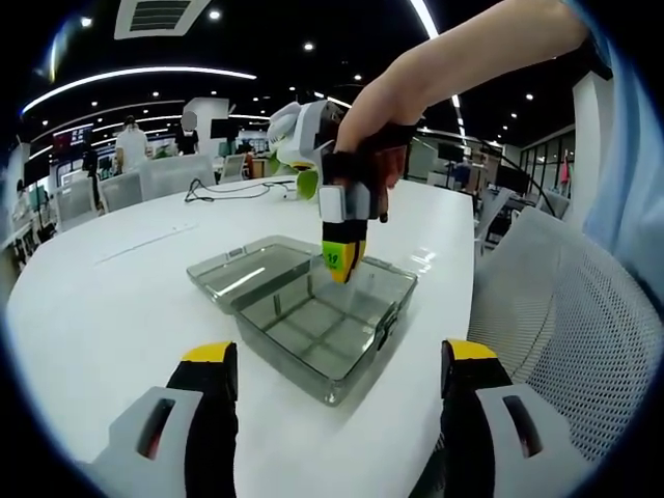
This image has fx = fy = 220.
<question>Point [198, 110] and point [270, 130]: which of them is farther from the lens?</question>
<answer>point [198, 110]</answer>
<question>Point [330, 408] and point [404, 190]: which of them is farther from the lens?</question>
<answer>point [404, 190]</answer>
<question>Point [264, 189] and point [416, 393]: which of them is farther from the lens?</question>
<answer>point [264, 189]</answer>
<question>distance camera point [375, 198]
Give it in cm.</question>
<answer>19.2</answer>
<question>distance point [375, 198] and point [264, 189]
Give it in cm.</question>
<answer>82.4</answer>
